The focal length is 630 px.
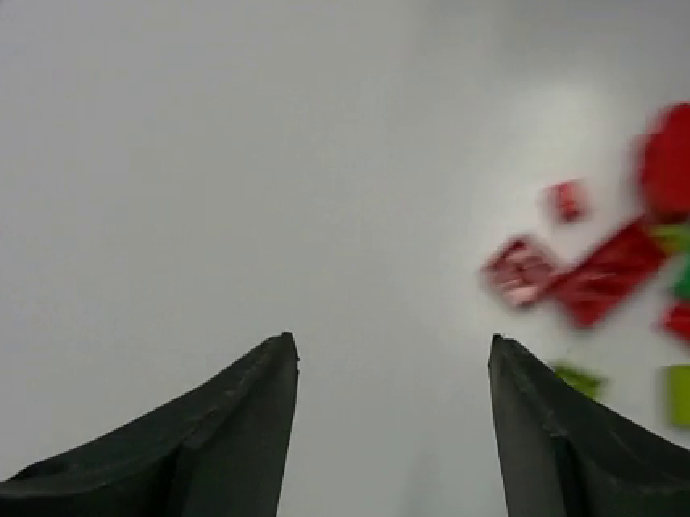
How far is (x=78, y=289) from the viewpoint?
44.0 centimetres

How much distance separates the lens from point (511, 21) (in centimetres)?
39.7

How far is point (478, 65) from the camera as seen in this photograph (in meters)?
0.397

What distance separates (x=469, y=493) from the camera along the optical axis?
0.345 meters

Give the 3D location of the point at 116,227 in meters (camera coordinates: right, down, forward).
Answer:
(-0.151, -0.020, 0.442)

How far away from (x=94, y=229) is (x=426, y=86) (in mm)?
241

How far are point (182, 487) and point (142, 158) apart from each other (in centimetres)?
39.5

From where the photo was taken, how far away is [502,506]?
13.32 inches

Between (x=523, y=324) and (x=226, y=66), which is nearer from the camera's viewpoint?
(x=523, y=324)

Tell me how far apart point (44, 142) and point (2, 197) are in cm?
4.8

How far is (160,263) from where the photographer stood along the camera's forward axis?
0.427 metres

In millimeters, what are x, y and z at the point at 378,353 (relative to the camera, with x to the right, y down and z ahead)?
(20, 57, 375)

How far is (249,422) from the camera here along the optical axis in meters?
0.113

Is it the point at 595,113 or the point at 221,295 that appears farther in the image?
the point at 221,295

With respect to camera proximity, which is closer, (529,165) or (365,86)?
(529,165)

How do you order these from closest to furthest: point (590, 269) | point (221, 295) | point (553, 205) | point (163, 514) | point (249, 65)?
1. point (163, 514)
2. point (590, 269)
3. point (553, 205)
4. point (221, 295)
5. point (249, 65)

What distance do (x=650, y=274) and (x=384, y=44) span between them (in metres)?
0.224

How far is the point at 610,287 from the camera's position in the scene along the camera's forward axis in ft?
1.082

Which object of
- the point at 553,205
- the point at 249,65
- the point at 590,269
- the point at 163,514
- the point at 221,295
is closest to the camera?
the point at 163,514

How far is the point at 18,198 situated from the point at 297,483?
0.281 m

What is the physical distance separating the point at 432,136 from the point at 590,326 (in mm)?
152

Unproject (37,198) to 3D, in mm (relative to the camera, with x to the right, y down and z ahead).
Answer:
(-211, -41, 464)

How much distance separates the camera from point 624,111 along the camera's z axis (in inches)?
14.38
